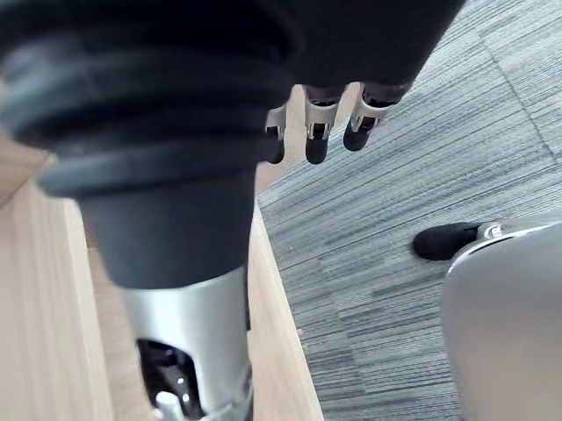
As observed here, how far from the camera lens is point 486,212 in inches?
19.44

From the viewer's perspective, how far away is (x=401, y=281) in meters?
0.553

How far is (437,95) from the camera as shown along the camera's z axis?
55.2 centimetres

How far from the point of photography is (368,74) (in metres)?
0.083

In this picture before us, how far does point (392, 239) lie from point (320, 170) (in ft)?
0.785

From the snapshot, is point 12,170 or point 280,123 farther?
point 12,170

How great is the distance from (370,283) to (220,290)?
0.583 meters

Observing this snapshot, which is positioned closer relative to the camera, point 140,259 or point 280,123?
point 140,259

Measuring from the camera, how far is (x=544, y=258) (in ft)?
0.484

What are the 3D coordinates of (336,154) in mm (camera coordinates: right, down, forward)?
(155, -165, 654)

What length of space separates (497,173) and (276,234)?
0.488 meters

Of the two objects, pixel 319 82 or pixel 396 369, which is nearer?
pixel 319 82

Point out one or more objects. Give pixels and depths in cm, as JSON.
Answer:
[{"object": "carpet", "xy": [422, 157], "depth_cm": 55.5}]

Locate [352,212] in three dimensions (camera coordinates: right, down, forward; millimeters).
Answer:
(184, -20, 620)

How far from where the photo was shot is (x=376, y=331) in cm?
56.9

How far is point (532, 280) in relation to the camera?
0.149 m

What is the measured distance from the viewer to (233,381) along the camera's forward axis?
2.64 inches

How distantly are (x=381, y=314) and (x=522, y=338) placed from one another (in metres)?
0.450
